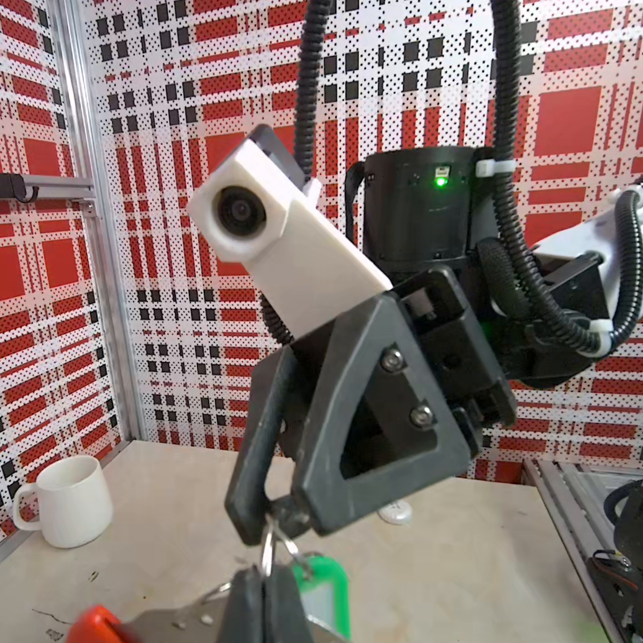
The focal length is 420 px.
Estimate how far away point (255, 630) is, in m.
0.074
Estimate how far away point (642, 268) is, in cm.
22.9
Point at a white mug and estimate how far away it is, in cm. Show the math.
Position in the image: (70, 501)
Edge pixels: (13, 522), (108, 490)
Size in pixels = √((108 - 13)² + (522 - 490)²) = 100 px
Physical size ≈ 14.2 cm
Depth = focal length · physical size / size in pixels = 420 · 14.2 / 100 = 59.6 cm
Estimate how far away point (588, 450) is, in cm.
66.0
